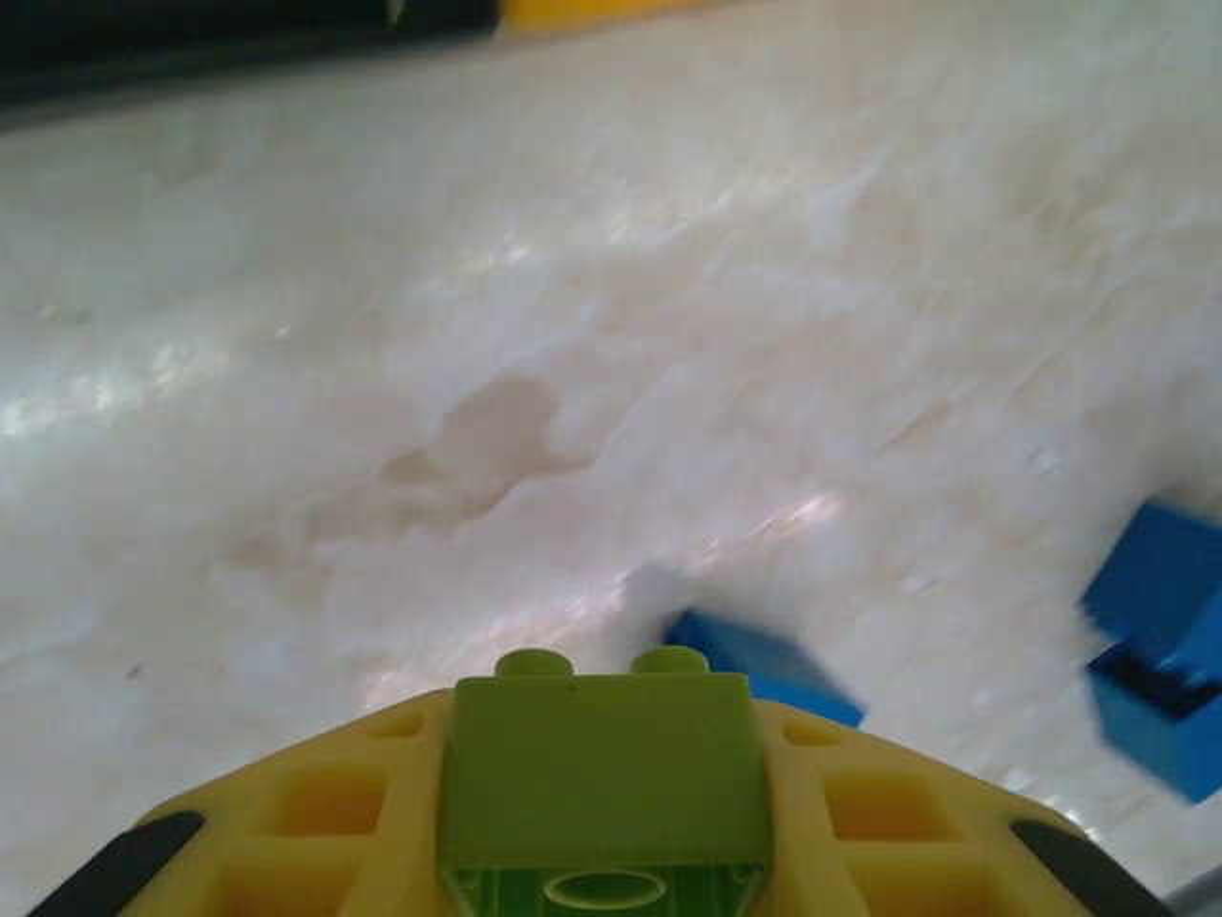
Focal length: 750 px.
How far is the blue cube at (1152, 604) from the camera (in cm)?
22.7
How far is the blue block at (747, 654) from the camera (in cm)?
17.5
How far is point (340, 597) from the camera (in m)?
0.166
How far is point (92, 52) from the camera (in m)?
0.099
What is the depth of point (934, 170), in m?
0.176
